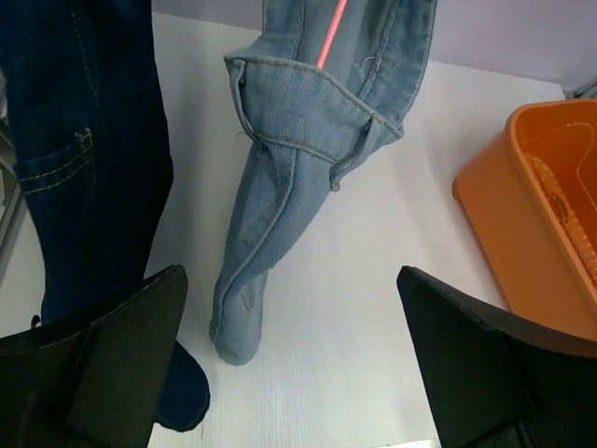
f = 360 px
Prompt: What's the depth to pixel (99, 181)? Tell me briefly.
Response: Seen from the camera, pixel (99, 181) lies at a depth of 0.217 m.

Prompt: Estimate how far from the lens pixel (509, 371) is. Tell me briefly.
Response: From where the picture was taken, pixel (509, 371) is about 0.073 m away.

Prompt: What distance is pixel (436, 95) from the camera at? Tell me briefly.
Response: Seen from the camera, pixel (436, 95) lies at a depth of 0.743 m.

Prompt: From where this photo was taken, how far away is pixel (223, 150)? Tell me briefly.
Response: Pixel (223, 150) sits 0.569 m from the camera.

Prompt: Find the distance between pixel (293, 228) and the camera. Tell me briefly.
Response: The depth of pixel (293, 228) is 0.205 m.

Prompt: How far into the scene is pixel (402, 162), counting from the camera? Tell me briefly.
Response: From the lens, pixel (402, 162) is about 0.654 m away.

